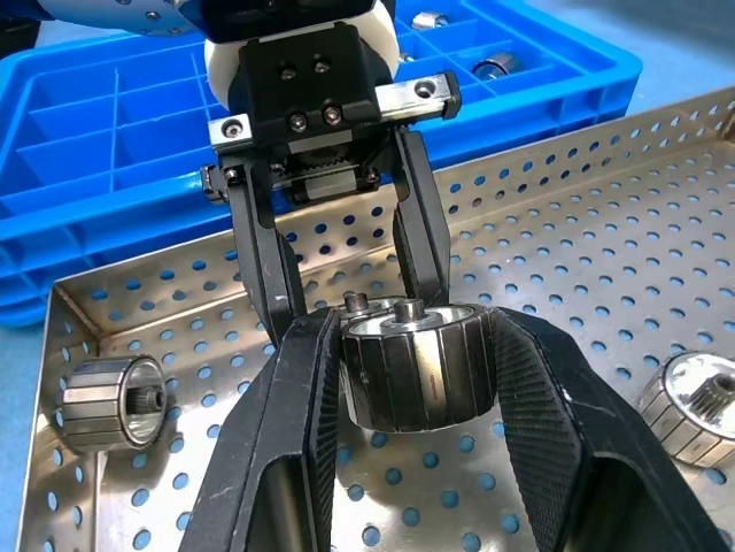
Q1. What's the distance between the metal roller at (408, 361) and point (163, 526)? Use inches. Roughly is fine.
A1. 5 in.

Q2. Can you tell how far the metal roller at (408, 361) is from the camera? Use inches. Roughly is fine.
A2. 3 in.

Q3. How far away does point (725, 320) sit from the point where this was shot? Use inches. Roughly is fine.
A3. 8 in.

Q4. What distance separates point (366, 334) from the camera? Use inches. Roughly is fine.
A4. 4 in.

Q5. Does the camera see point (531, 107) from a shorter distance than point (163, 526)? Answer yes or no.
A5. No.

